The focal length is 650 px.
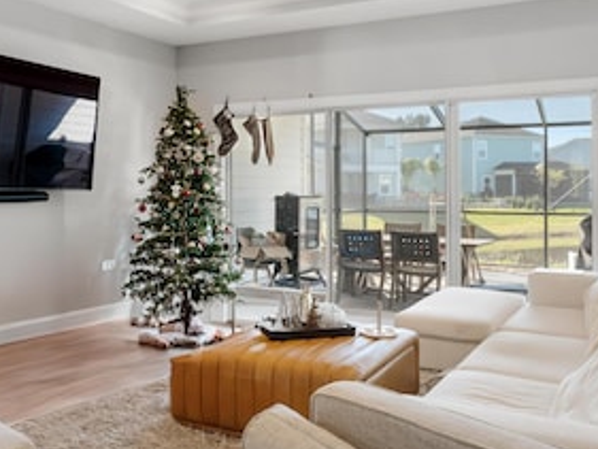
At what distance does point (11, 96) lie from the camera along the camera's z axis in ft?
15.8

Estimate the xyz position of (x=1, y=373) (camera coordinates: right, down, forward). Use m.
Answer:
(-1.98, 0.99, 4.29)

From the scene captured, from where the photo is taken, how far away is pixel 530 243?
5.52 meters

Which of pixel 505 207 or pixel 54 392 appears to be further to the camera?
pixel 505 207

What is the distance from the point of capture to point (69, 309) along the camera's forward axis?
574cm

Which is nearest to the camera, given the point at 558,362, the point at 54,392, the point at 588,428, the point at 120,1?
the point at 588,428

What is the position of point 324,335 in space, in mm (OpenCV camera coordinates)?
(135, 597, 3548)

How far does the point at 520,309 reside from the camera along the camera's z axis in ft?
14.3

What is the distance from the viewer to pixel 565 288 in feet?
14.4

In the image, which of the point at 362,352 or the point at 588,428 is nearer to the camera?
the point at 588,428

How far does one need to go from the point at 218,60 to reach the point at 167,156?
1569mm

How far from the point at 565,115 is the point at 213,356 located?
3662mm

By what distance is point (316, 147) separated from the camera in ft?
20.6

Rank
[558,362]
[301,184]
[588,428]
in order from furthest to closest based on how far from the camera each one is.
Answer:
[301,184]
[558,362]
[588,428]

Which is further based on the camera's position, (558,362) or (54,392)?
(54,392)

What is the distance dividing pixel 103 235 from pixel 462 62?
3.61m

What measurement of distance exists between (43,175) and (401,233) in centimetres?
314

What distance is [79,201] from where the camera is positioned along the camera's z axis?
19.0ft

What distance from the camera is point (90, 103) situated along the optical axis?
18.0ft

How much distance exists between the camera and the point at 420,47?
572cm

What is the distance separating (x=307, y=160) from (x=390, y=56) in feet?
4.14

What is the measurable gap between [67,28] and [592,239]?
474 centimetres

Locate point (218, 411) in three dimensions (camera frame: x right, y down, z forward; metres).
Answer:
(-0.40, 0.91, 3.19)
